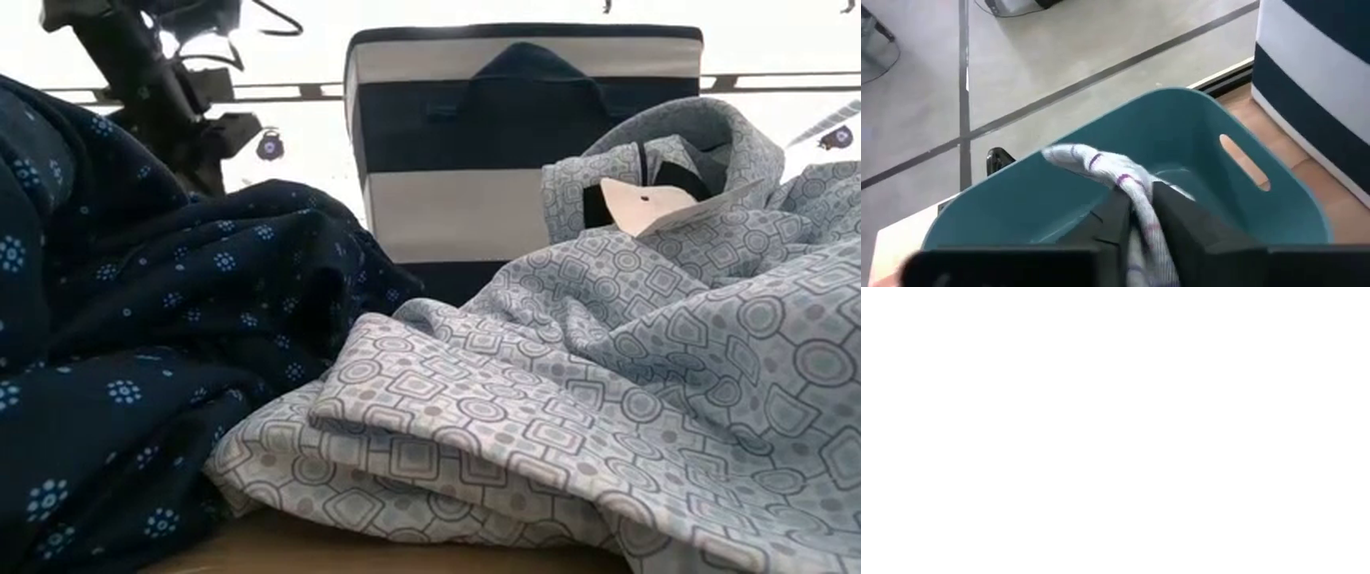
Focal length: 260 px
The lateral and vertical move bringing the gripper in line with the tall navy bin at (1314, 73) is 0.167 metres right and 0.039 metres up.
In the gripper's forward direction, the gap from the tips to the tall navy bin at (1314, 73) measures 0.143 metres.
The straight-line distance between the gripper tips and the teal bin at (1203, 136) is 0.178 metres.
